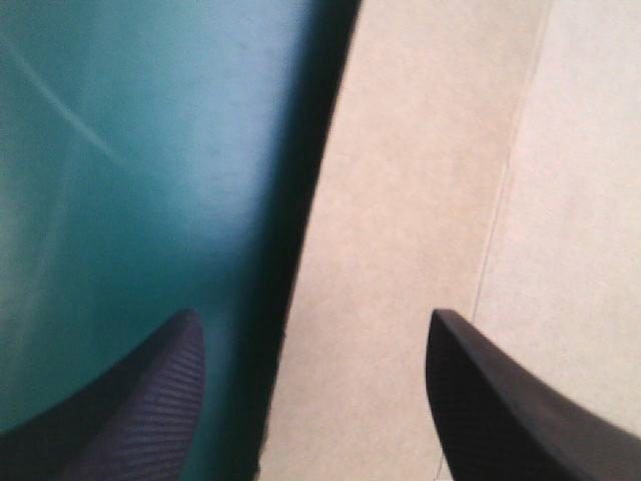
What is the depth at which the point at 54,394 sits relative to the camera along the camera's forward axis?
160 mm

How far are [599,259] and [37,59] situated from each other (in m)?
0.233

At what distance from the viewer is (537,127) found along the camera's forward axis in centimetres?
20.7

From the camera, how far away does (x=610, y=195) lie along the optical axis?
0.222 m

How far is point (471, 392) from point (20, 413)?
0.462ft

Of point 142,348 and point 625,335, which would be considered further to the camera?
point 625,335

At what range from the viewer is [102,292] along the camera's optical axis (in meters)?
0.163

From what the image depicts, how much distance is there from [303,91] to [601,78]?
0.444 ft

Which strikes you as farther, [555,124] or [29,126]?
[555,124]

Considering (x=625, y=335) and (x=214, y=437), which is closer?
(x=214, y=437)

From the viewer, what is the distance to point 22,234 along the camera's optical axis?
0.510ft

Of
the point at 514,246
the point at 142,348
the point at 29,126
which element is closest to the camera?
the point at 142,348

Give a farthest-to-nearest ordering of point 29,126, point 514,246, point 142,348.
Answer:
point 514,246
point 29,126
point 142,348

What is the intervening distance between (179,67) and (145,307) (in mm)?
81

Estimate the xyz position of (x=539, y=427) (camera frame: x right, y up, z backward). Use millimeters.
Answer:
(32, -30, -71)

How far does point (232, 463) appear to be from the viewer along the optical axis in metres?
0.175

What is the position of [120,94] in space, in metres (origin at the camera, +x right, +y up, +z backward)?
(-0.063, 0.039, -0.161)

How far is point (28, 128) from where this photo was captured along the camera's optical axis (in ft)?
0.505

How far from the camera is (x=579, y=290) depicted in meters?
0.221

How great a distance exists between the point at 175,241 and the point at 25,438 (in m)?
0.104

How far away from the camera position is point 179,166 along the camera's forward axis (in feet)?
0.548

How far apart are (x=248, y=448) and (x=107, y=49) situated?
143 mm

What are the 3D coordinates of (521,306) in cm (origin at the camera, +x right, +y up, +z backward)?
(8.6, -3.8, -20.9)
